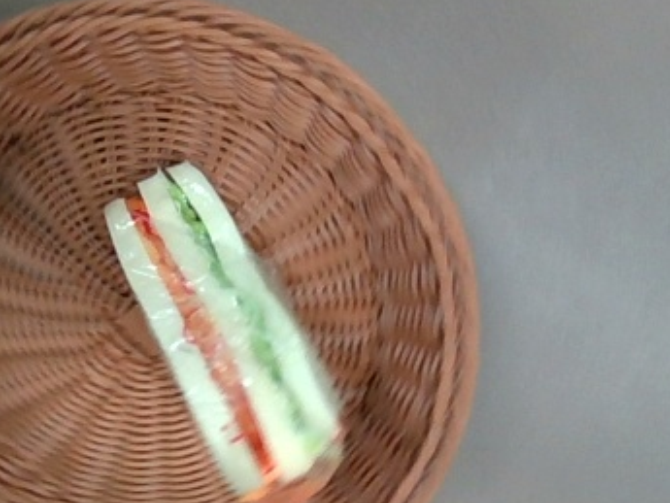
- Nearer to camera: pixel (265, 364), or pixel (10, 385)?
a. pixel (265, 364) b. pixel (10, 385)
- a
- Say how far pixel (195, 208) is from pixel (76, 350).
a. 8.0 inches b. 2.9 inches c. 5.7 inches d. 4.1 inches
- d
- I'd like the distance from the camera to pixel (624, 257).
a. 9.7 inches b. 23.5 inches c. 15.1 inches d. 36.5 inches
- c
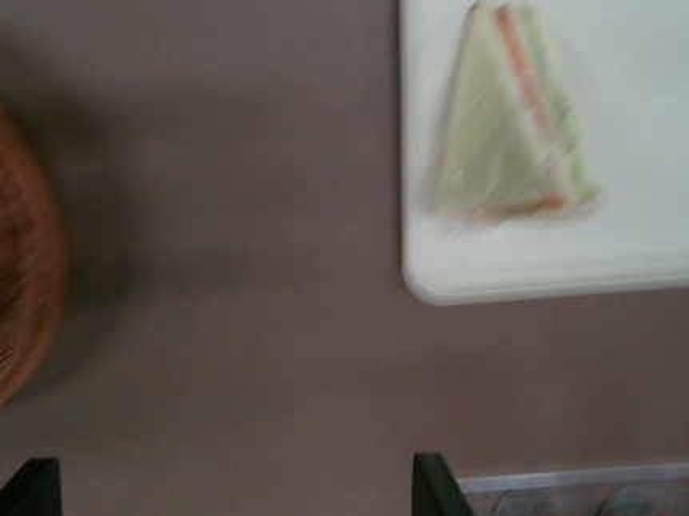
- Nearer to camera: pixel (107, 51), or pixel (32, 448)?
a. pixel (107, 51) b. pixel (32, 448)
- a
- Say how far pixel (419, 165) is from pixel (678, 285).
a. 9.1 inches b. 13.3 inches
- a
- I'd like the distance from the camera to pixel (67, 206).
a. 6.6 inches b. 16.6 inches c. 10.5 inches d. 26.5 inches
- b
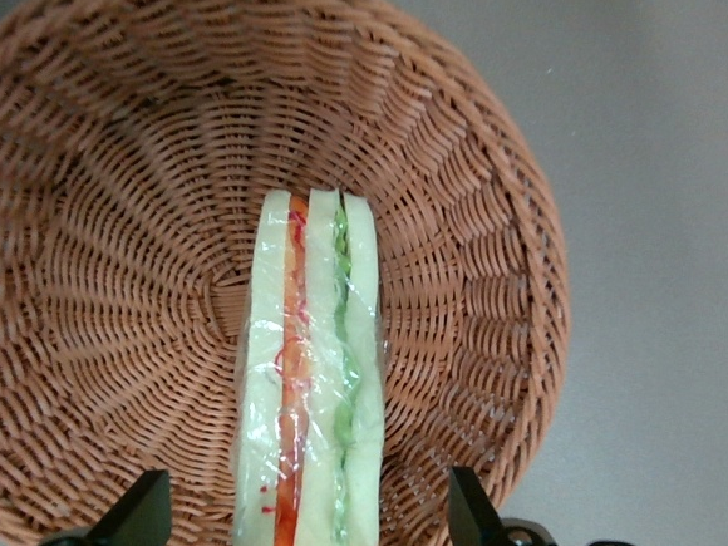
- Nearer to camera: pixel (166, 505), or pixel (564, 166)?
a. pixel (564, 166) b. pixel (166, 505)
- b
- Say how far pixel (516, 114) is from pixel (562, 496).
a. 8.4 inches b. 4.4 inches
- a
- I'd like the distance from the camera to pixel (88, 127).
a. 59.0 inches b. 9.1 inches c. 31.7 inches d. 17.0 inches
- b
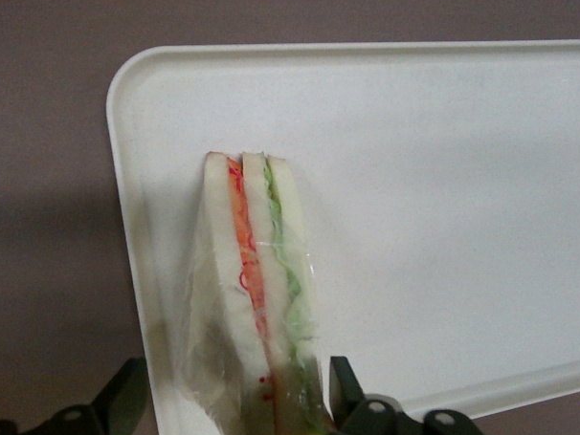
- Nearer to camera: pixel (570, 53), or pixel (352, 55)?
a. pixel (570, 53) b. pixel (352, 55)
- b
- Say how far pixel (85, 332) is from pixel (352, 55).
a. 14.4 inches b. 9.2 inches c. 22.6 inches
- b
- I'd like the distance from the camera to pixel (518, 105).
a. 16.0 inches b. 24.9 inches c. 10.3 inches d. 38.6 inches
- c
